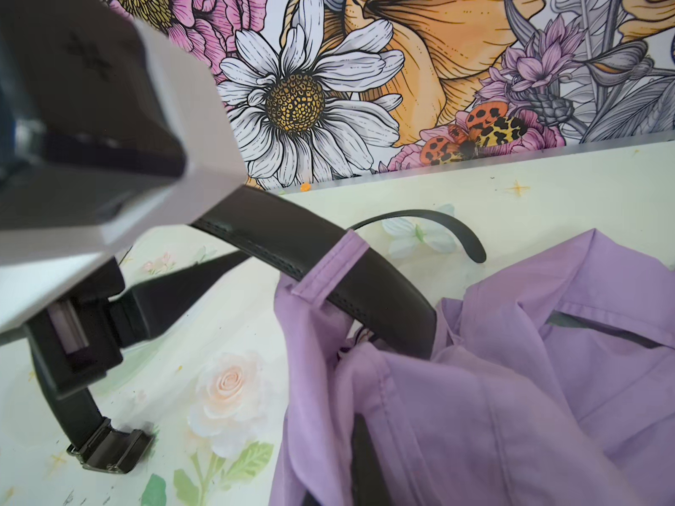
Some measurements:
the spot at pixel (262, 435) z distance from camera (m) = 0.31
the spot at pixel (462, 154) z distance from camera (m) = 0.47
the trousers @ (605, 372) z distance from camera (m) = 0.23
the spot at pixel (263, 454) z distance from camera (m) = 0.30
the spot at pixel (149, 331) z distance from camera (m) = 0.13
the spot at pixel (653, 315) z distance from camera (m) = 0.24
